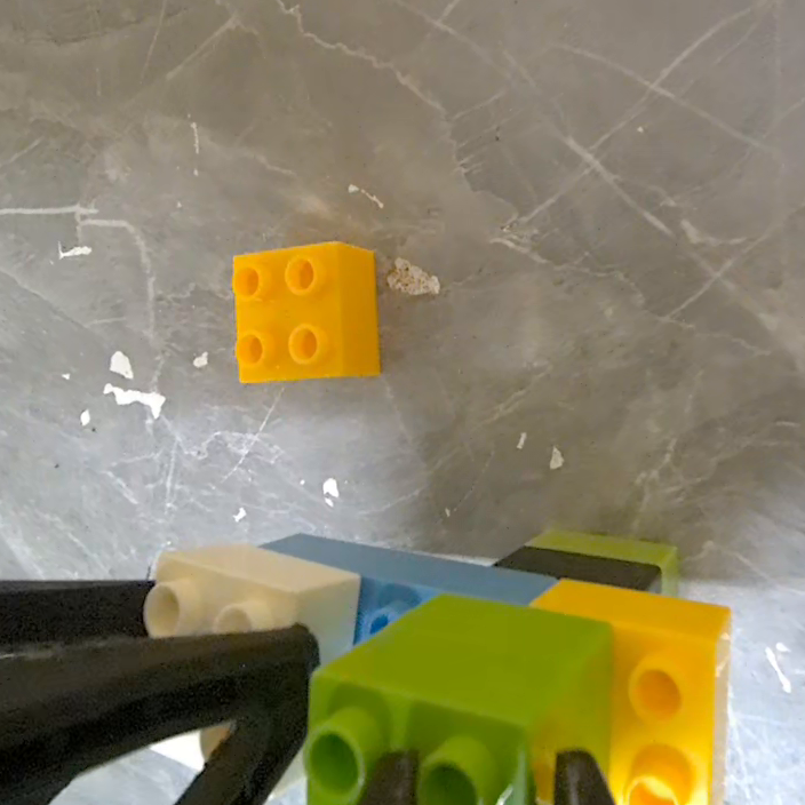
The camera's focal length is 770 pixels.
In a swap of the lime green brick at pixel (651, 554) and the yellow brick at pixel (308, 315), is the yellow brick at pixel (308, 315)'s trip across the image toward the right or left?
right

If the lime green brick at pixel (651, 554) shifted slightly right in the frame, would the horizontal distance between the lime green brick at pixel (651, 554) and the yellow brick at pixel (308, 315) shrink?
no

Suppose the picture is drawn on a screen starting at its bottom row. Which shows up first, the yellow brick at pixel (308, 315) or the lime green brick at pixel (651, 554)?
the lime green brick

With a dark bar growing down from the image's top, would the lime green brick at pixel (651, 554) stay uncovered longer than the yellow brick at pixel (308, 315)?
yes

